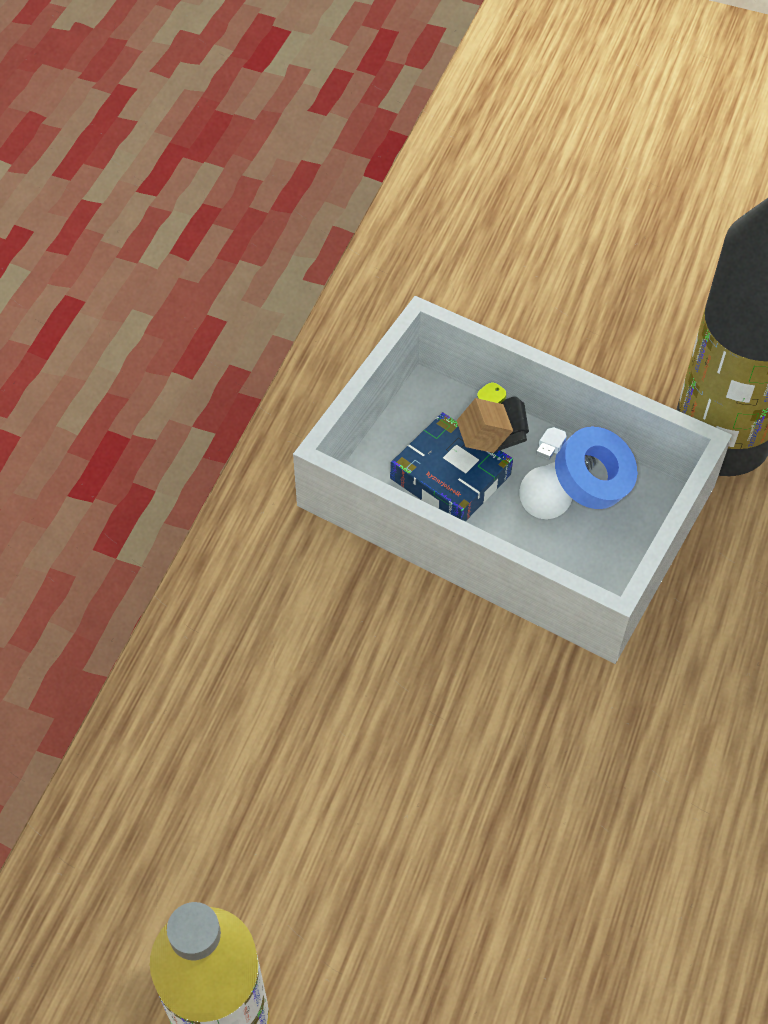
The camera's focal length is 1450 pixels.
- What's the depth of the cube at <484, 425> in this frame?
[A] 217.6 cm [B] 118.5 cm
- [B] 118.5 cm
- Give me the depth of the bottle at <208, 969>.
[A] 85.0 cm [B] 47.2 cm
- [A] 85.0 cm
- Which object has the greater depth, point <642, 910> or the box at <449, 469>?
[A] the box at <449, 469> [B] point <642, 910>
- [A] the box at <449, 469>
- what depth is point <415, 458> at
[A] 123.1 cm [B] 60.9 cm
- [A] 123.1 cm
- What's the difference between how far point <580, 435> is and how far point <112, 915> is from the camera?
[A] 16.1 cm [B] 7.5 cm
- [A] 16.1 cm
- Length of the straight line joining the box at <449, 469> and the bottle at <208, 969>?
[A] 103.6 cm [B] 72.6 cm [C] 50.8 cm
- [C] 50.8 cm
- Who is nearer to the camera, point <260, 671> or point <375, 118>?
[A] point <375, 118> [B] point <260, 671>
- [B] point <260, 671>
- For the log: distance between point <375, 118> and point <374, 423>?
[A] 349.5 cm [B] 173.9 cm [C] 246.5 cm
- [B] 173.9 cm
